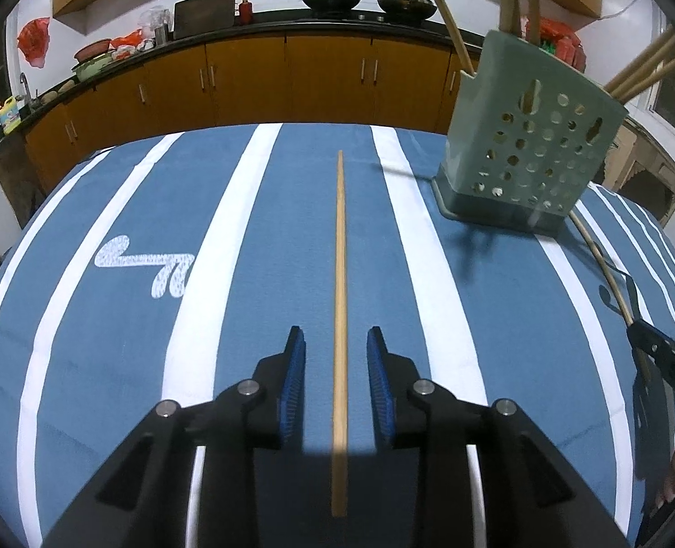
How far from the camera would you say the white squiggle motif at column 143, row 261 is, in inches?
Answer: 6.1 inches.
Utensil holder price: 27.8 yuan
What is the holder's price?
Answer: The utensil holder costs 27.8 yuan.
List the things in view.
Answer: Gripper, wooden sticks, perforated holder, striped cloth, cabinets, pans
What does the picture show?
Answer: A black gripper is over a blue and white striped surface with a thin wooden stick between its jaws, and a kitchen counter is in the background.
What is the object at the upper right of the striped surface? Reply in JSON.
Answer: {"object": "grey-green perforated utensil holder"}
